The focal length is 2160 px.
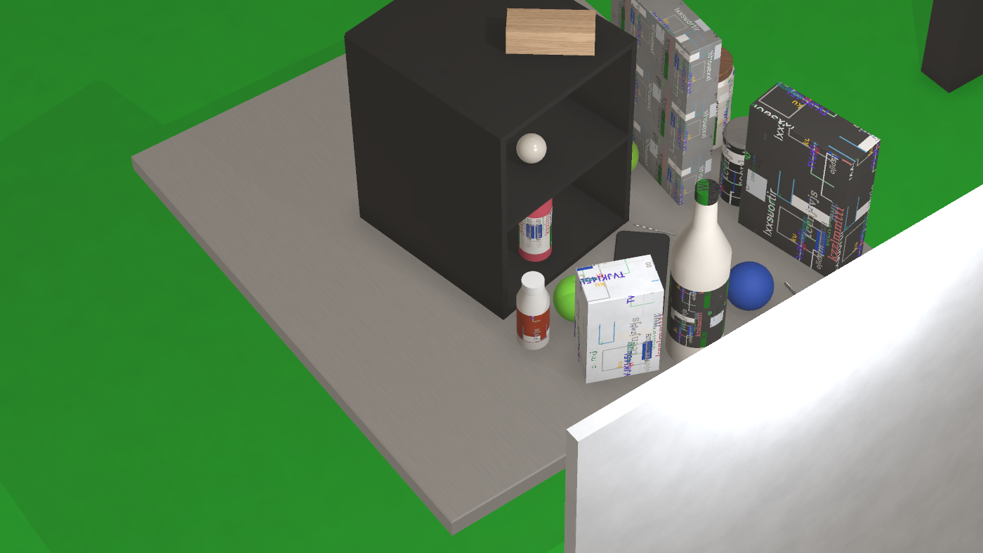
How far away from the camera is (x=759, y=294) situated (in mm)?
2872

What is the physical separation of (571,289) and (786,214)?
0.318 meters

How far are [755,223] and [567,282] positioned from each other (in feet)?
0.991

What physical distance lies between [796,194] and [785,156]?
0.059 metres

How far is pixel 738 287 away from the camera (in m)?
2.874

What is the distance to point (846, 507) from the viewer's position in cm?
272.4

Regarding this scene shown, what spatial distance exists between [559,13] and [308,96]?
583 mm

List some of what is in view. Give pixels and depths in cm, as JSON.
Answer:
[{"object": "ball", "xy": [531, 148], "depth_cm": 283.6}, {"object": "bottle", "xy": [698, 278], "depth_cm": 272.3}]

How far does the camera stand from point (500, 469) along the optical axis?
108.01 inches

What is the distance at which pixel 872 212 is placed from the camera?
399.1cm

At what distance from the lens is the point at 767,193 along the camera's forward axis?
2939 millimetres

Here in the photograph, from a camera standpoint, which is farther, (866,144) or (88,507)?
(88,507)

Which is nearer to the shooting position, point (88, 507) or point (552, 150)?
point (552, 150)

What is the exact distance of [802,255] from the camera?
2963 millimetres

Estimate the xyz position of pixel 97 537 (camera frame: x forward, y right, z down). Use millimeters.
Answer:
(3526, -643, 427)

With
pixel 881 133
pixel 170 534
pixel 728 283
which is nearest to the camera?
pixel 728 283

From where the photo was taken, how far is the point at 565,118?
9.587 feet

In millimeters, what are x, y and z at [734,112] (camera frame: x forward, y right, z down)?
(4177, 471, -317)
